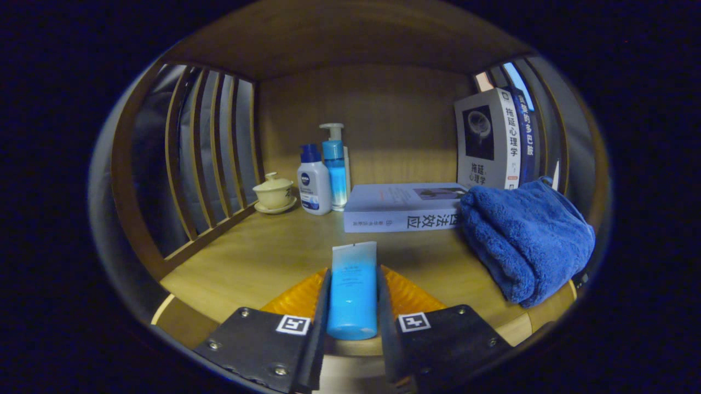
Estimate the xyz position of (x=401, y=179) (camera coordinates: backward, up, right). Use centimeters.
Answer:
(-38.3, 6.3, 10.2)

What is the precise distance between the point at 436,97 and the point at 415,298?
43.0cm

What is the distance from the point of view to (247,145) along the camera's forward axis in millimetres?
334

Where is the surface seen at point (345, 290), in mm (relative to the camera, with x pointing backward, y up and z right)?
(-107, -66, -7)

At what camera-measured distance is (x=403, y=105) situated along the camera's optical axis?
322 mm

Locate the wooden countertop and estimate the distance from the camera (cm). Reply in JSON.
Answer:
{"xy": [257, 257], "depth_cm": 19.0}

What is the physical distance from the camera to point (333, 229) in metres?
0.260

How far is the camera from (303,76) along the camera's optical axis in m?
0.303

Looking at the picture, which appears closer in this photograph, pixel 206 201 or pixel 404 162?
pixel 206 201

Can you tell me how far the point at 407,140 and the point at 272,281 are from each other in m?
0.372

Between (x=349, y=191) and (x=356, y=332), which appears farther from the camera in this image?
(x=349, y=191)

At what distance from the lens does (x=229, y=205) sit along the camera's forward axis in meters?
0.274

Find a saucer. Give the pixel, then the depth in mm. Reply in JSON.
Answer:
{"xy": [274, 211], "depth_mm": 314}

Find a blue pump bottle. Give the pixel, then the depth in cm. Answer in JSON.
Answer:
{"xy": [335, 164], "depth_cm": 30.3}

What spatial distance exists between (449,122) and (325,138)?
0.284m

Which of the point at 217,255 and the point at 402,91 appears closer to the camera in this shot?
the point at 217,255

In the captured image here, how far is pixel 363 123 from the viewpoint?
1.130ft

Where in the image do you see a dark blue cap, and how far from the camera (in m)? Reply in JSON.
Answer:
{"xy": [311, 155], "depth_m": 0.284}

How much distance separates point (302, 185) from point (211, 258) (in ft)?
0.682

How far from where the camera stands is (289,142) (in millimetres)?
369

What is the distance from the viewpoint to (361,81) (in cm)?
30.5

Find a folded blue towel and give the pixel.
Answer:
(526, 241)
